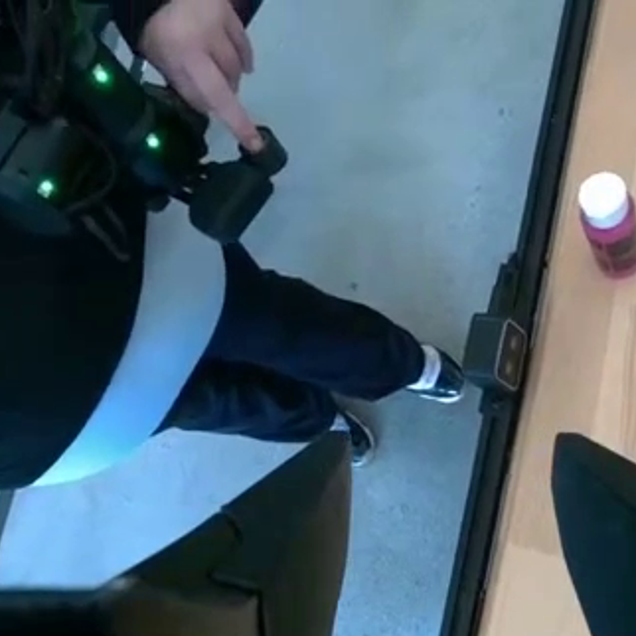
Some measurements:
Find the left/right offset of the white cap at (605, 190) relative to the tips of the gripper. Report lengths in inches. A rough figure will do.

Just about 4 inches right.

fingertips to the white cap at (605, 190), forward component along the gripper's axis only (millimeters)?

About 287 millimeters along the axis.

